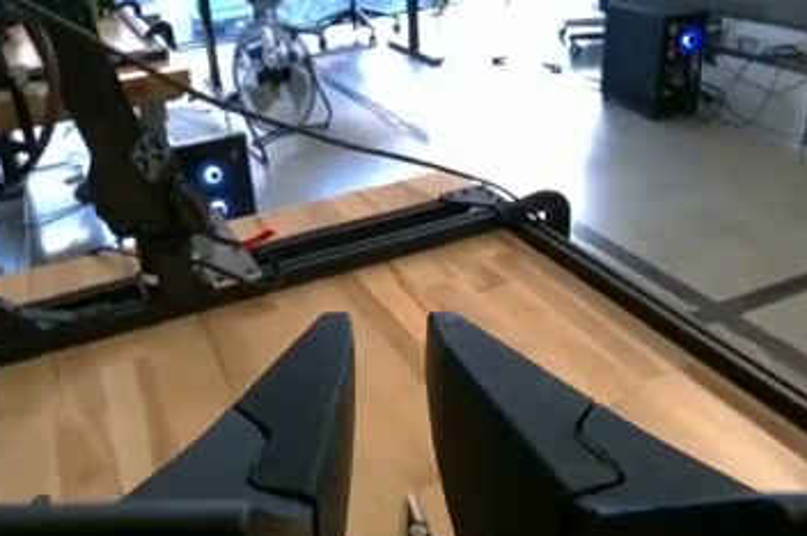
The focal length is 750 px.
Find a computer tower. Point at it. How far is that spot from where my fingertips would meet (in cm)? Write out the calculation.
Where the fingertips would meet: pixel (403, 349), depth ≈ 10.9 cm
Computer tower: pixel (652, 30), depth ≈ 333.7 cm
Forward = object depth - fingertip depth = 333.7 - 10.9 = 322.8 cm
Right of the fingertips ≈ 143.2 cm
Down from the fingertips ≈ -87.6 cm
Total distance = √(forward² + right² + down²) = √(322.8² + 143.2² + (-87.6)²) = 363.8 cm
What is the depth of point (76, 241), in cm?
254.9
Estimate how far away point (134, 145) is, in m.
0.629
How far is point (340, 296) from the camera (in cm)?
73.5
